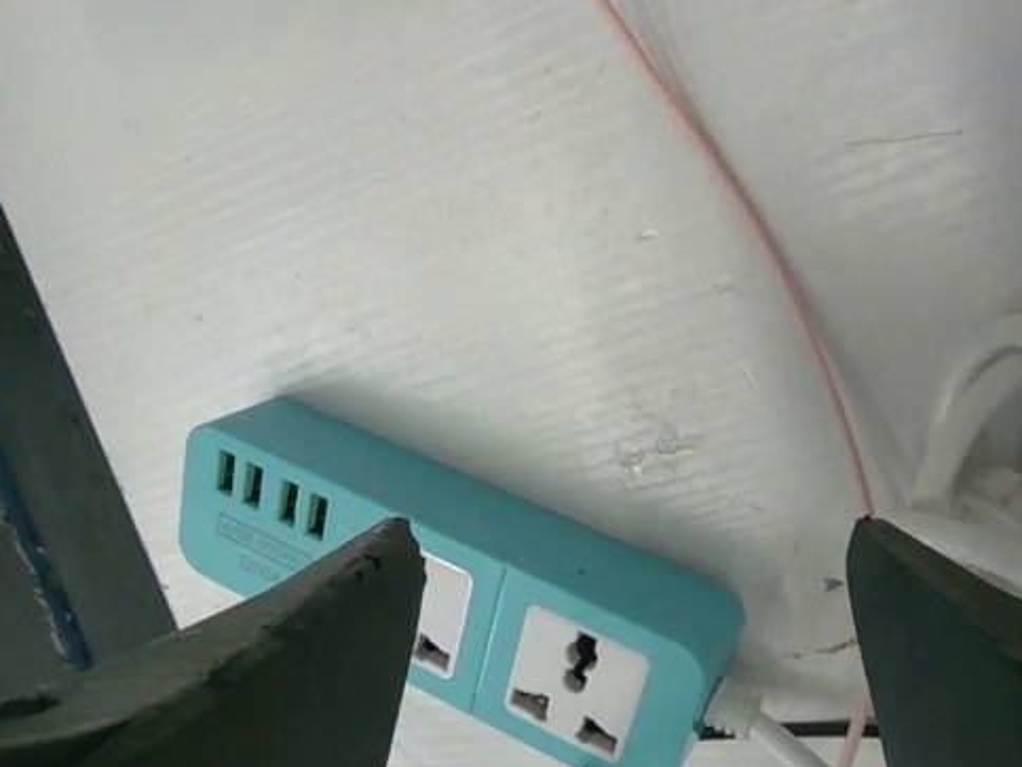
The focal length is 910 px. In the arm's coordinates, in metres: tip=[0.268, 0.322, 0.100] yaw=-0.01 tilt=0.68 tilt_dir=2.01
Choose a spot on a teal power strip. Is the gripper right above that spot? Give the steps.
Teal power strip: pixel (577, 639)
Going straight down, the gripper lands at: (752, 416)
Offset right in the picture ≈ -0.034 m
Offset up in the picture ≈ -0.052 m
Picture right, in the arm's axes = (cos(yaw), sin(yaw)) = (cos(-0.01), sin(-0.01)) = (1.000, -0.010)
Picture up, in the arm's axes = (-sin(yaw), cos(yaw)) = (0.010, 1.000)
Move = offset right × picture right + offset up × picture up = -0.034 × (1.000, -0.010) + (-0.052) × (0.010, 1.000) = (-0.035, -0.052) m
Goal = tip + move = (0.268, 0.322) + (-0.035, -0.052) = (0.233, 0.270) m
Length of the move = √((-0.035)² + (-0.052)²) = 0.063 m
Lined up (within 0.02 m)? 0.063 ≥ 0.02, so no
